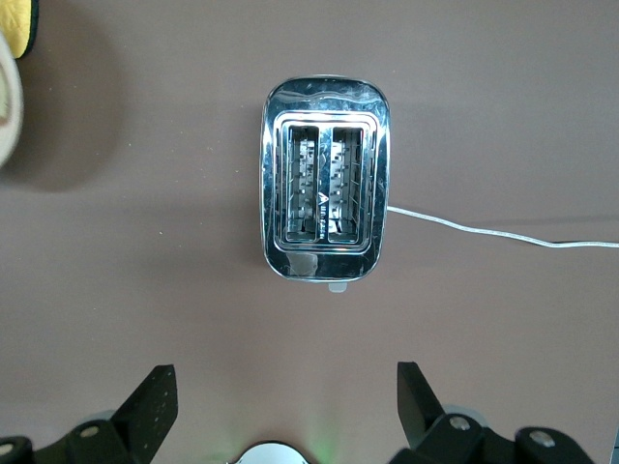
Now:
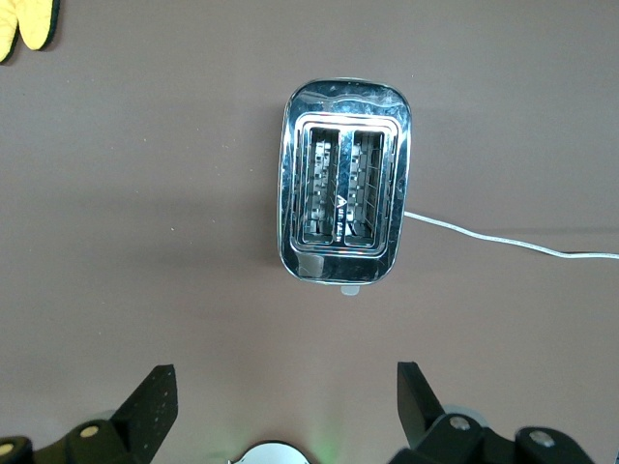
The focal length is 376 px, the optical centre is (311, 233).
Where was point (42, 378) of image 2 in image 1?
[36, 386]
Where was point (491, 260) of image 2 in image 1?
[481, 252]
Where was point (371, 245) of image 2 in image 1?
[355, 241]
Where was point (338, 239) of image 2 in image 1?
[321, 236]
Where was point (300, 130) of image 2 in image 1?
[279, 129]
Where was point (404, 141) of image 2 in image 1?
[383, 136]
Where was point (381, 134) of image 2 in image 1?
[361, 130]
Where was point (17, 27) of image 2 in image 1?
out of view
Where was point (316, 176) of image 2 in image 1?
[301, 174]
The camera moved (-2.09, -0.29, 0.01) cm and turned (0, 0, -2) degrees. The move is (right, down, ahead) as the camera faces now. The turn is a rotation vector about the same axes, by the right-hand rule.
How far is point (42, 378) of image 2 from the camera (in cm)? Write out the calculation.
Match in image 1: (36, 386)
Lens distortion: small
Corrected for the turn = (36, 386) rotated by (0, 0, 2) degrees = (31, 376)
Parallax in x = 31 - 42 = -11 px
Pixels from centre = 31 - 311 = -280 px
Depth = (focal length * move right - pixels from centre * move ahead) / parallax = (376 * (-2.09) - (-280) * 0.01) / (-11) = (-785.84 - (-2.8)) / (-11) = -783.04 / (-11) = 71.2 cm
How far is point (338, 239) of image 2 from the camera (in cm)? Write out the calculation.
Match in image 1: (321, 236)
Lens distortion: small
Corrected for the turn = (321, 236) rotated by (0, 0, 2) degrees = (321, 236)
Parallax in x = 321 - 338 = -17 px
Pixels from centre = 321 - 311 = 10 px
Depth = (focal length * move right - pixels from centre * move ahead) / parallax = (376 * (-2.09) - 10 * 0.01) / (-17) = (-785.84 - 0.1) / (-17) = -785.94 / (-17) = 46.2 cm
